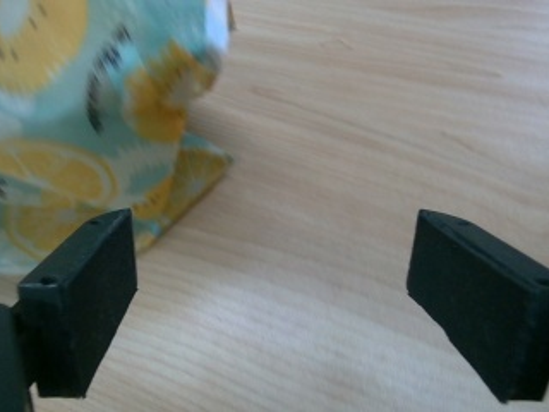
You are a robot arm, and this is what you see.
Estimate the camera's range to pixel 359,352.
159 mm

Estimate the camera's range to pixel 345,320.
166 mm

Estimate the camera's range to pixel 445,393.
152 mm

